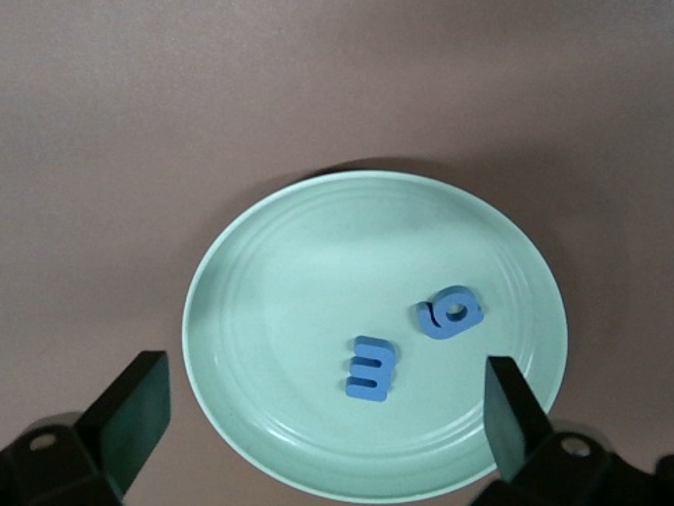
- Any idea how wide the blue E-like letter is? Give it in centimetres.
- Approx. 2.5 cm.
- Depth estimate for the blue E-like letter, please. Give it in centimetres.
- Approx. 29.9 cm.
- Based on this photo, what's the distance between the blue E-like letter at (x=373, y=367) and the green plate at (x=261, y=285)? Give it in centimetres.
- Approx. 7.7 cm.
